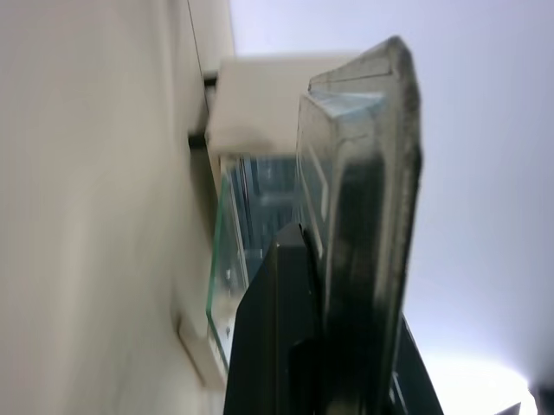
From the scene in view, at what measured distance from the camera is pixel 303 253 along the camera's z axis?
0.227 ft

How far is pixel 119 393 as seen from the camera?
0.155m

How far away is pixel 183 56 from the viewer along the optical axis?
0.816 feet

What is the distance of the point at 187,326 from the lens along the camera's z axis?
0.242m

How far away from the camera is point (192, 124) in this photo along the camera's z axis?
271 millimetres

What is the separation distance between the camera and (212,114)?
29.7cm

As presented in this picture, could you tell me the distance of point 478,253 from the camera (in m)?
0.769

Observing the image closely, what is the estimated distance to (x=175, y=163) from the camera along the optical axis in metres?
0.231

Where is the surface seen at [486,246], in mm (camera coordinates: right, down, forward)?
(471, 86, 759)

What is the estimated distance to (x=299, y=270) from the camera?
0.066 meters
